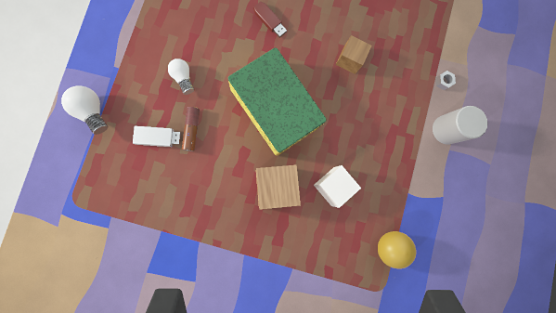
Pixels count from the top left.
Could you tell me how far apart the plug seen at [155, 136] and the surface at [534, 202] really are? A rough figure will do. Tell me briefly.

~47 centimetres

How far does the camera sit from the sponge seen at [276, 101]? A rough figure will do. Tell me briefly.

Looks like 33 centimetres.

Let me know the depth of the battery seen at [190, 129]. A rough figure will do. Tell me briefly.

About 34 centimetres from the camera.

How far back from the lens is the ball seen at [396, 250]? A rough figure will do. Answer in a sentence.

I'd estimate 32 centimetres.

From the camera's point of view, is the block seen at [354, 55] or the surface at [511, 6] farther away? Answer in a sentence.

The surface at [511, 6] is more distant.

